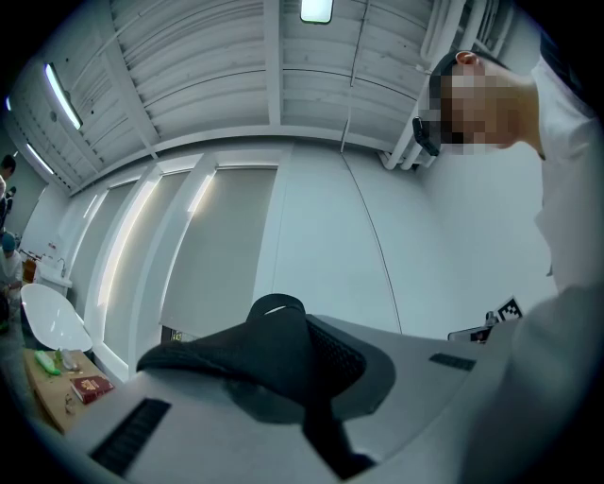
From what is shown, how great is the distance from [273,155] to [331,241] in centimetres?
113.4

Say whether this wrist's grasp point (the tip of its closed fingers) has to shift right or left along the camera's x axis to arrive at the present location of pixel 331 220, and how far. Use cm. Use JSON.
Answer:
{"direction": "right", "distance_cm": 20.3}

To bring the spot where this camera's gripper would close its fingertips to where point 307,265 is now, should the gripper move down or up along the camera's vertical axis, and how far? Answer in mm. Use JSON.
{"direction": "down", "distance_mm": 72}

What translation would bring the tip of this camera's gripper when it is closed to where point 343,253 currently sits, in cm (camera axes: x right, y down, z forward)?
(24.9, 1.1, 72.9)

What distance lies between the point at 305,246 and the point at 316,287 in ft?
0.83

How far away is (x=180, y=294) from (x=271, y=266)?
77.5 cm

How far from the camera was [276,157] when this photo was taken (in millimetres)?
1363

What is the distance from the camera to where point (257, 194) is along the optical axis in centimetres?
127.2

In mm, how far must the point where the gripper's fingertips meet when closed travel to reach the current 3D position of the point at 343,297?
703

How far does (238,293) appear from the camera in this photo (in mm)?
880

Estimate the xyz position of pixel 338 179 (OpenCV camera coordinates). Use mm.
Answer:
(325, -551, 1142)

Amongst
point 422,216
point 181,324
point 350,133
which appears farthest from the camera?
point 350,133

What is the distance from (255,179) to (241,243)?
2.442ft

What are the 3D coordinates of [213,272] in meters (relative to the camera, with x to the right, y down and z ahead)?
(-0.630, 0.215, 0.932)

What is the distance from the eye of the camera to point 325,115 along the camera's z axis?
47.02 inches

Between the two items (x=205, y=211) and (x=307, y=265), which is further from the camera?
(x=205, y=211)

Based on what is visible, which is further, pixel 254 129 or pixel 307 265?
pixel 254 129

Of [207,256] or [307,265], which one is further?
[207,256]

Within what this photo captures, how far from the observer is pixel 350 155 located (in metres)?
1.35

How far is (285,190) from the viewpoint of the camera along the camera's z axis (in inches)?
41.40

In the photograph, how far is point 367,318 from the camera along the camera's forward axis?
67.8 centimetres

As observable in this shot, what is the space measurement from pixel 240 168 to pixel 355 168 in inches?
48.84

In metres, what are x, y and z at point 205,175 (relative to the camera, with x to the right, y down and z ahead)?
(-1.033, -0.737, 1.292)

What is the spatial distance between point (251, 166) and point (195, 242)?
3.277 ft

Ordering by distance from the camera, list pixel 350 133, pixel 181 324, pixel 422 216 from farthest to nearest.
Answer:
pixel 350 133, pixel 422 216, pixel 181 324

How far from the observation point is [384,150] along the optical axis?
1.25 meters

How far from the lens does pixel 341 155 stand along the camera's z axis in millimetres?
1329
